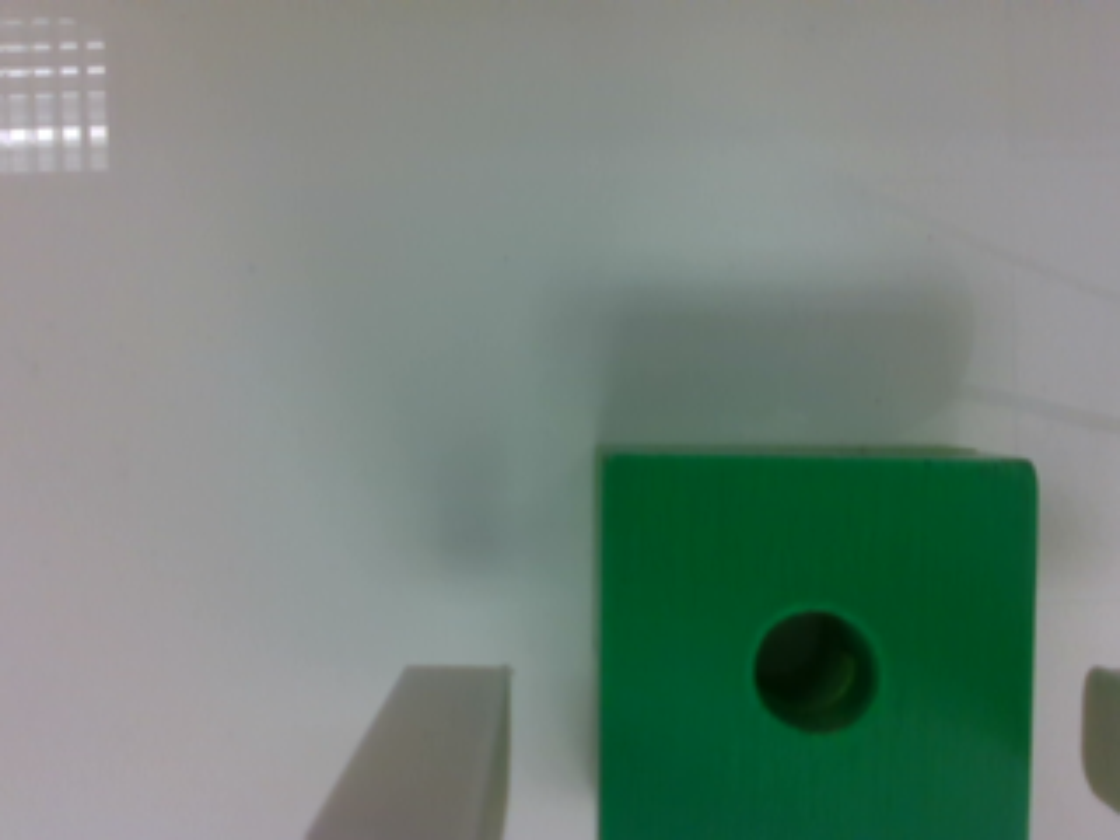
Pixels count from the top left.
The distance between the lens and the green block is 17.2 centimetres.
